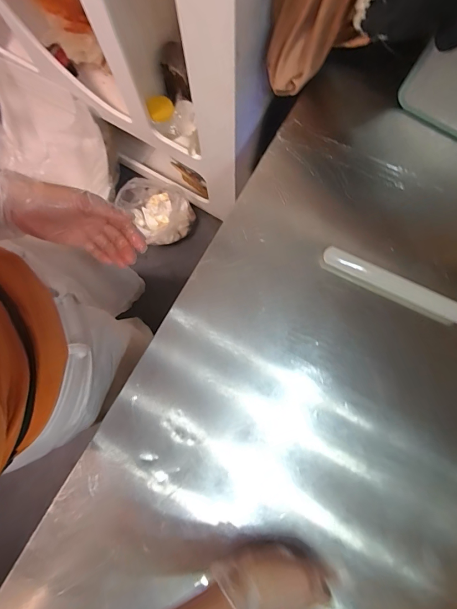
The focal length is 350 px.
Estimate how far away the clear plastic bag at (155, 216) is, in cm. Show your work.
Endpoints: (133, 178), (181, 240)
Real size ≈ 29.3 cm
Apparent size = √((181 - 133)² + (240 - 178)²) = 78 px
Distance = focal length × real size / apparent size = 350 × 29.3 / 78 = 131.5 cm
